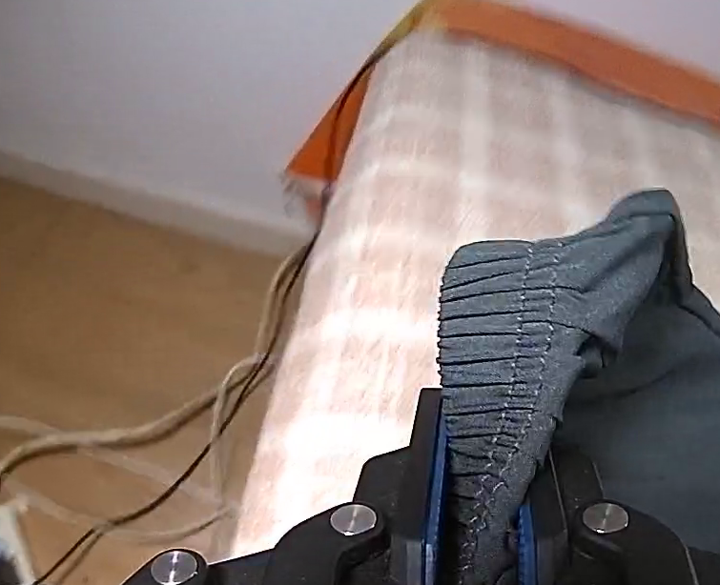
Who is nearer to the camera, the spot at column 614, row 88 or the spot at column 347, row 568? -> spot at column 347, row 568
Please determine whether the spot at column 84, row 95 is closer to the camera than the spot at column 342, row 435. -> nope
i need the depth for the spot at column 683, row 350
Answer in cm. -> 17.0
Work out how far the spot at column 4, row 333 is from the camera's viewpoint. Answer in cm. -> 49.9
